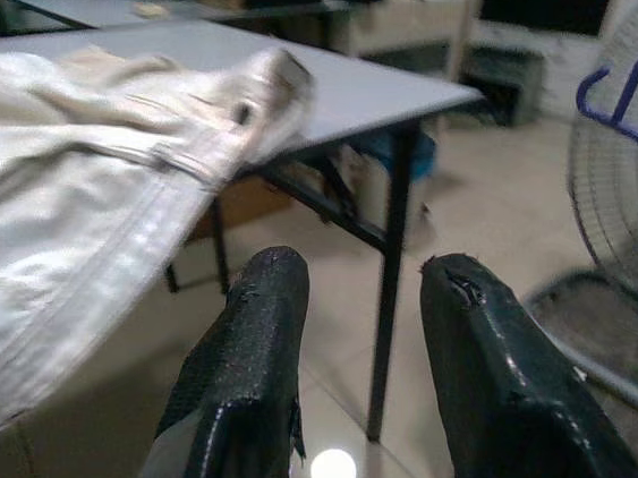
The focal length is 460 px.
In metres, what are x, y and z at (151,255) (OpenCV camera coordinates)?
(-0.106, 0.011, 0.294)

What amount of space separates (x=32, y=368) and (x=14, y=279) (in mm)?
50

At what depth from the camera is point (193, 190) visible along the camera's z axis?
0.32m

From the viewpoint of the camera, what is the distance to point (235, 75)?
1.237 ft

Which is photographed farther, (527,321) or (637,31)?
(637,31)

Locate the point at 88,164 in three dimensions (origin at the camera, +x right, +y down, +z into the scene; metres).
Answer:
(-0.148, -0.048, 0.299)

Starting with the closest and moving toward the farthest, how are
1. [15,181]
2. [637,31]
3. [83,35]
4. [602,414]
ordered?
[602,414] → [15,181] → [637,31] → [83,35]

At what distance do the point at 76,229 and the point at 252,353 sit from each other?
25.9 cm

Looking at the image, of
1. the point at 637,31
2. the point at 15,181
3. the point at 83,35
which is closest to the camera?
the point at 15,181

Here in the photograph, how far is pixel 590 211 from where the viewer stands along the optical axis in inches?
23.18

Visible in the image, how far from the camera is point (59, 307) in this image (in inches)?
10.21

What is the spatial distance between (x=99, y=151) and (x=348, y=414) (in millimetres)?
835

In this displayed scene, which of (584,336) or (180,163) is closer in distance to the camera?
(180,163)

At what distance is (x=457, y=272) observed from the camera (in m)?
0.08

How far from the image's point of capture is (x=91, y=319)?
0.27m

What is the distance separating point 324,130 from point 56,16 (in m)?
0.92

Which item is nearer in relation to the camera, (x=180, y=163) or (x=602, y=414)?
(x=602, y=414)

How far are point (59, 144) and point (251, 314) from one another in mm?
283

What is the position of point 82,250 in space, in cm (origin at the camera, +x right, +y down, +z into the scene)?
(-14.2, 0.7, 27.8)

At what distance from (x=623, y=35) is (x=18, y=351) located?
64.0 cm

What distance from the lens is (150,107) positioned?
0.36 meters

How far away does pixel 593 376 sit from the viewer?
1.905 feet

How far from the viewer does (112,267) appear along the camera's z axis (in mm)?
282
